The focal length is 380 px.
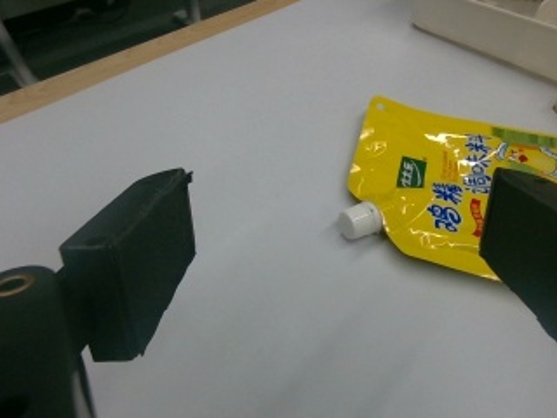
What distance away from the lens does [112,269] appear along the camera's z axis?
70 millimetres

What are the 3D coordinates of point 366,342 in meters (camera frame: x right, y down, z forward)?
(0.047, 0.072, 0.199)

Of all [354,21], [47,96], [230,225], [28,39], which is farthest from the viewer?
[28,39]

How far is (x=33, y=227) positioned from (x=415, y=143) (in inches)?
10.72

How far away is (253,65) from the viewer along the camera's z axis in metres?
0.383

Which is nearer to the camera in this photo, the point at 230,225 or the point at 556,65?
the point at 230,225

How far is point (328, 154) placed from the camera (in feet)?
0.969

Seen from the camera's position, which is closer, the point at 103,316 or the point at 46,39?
the point at 103,316

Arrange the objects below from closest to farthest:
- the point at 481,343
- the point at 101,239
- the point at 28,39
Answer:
1. the point at 101,239
2. the point at 481,343
3. the point at 28,39

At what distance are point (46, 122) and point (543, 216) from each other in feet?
1.181

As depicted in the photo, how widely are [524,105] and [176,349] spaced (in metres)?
0.356

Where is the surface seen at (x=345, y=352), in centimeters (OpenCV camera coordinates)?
(3.5, 7.6, 19.6)

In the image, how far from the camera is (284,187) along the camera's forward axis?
27.4 centimetres

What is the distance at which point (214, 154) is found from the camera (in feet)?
0.978

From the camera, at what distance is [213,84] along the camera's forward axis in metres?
0.361

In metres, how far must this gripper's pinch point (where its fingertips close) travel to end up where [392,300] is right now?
0.132

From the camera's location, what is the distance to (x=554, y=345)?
0.193m

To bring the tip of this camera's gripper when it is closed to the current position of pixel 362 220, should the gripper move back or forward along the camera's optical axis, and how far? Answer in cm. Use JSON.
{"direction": "forward", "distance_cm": 12.2}

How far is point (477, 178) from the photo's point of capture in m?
0.260

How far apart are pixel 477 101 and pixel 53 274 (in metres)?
0.368

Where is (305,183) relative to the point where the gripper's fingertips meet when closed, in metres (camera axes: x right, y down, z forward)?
(0.006, -0.014, 0.169)

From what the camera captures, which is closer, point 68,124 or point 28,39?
point 68,124

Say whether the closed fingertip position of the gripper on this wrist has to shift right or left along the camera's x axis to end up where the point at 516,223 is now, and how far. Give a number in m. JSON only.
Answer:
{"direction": "right", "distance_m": 0.041}

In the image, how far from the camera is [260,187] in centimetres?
27.4

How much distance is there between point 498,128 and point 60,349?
0.327 meters

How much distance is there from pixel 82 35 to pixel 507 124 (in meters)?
1.981

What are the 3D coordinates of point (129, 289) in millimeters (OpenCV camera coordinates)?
(-28, 15, 73)
